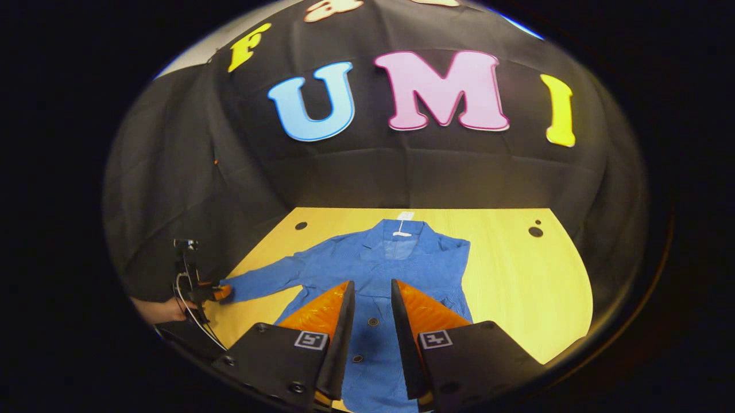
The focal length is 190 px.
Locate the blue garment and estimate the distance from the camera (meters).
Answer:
(396, 269), 0.419 meters

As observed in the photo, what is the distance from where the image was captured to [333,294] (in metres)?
0.124

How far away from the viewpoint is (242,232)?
805 mm

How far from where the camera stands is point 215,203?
68.4 cm

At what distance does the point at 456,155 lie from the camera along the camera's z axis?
50.6cm

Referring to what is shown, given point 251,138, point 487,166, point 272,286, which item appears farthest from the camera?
point 251,138

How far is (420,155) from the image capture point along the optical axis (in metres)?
0.547

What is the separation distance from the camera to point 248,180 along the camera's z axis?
704 millimetres

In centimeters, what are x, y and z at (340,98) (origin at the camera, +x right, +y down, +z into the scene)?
(-9.2, -41.3, 48.5)

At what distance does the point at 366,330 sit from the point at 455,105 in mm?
655

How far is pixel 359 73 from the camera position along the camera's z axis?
413 millimetres

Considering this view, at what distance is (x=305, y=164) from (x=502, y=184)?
29.50 inches

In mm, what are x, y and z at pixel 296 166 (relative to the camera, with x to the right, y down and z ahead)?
(-307, -214, 707)

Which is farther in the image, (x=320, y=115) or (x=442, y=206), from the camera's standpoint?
(x=442, y=206)

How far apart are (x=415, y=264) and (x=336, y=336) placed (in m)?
0.379

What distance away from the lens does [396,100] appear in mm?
449

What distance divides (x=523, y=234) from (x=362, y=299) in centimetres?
52.6

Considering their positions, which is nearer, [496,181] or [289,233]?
[496,181]
